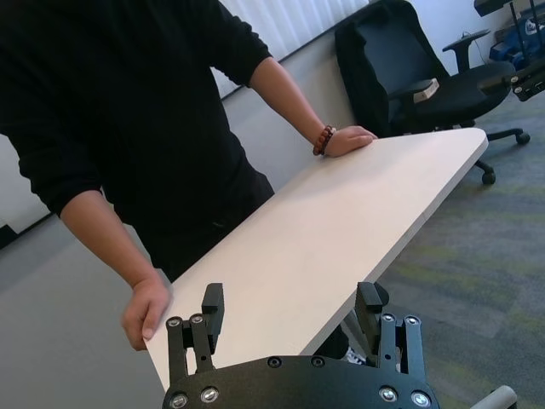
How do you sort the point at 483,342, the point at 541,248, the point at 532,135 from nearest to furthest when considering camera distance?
1. the point at 483,342
2. the point at 541,248
3. the point at 532,135

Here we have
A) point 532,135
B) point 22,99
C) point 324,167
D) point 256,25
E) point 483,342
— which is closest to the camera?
point 22,99

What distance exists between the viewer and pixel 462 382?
3.236 ft

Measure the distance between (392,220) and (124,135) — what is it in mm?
538

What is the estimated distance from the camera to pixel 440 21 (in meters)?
2.34

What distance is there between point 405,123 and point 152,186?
145.5cm

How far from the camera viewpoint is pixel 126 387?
1352 millimetres

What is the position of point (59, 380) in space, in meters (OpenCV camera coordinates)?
(-0.771, 0.634, 1.218)

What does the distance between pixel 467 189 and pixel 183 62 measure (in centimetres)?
158.7

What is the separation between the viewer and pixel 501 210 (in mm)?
1466

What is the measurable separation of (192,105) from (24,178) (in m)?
0.75

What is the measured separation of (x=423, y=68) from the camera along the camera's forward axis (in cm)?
189.9

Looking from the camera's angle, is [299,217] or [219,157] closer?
[299,217]

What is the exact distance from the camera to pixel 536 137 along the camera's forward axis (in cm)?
175.5

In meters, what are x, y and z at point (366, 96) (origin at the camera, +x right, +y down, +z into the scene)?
(0.524, -0.595, 1.781)

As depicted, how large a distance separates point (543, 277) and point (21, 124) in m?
1.51

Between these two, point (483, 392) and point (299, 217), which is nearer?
point (299, 217)

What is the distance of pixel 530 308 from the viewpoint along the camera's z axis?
1.06m

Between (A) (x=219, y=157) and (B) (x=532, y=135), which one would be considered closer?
(A) (x=219, y=157)

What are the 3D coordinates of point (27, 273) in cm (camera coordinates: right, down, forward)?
(-82.8, 22.7, 113.8)

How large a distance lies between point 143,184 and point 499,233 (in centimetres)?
138.7

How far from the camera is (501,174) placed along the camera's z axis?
166.6 cm

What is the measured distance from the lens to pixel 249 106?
1.57 m
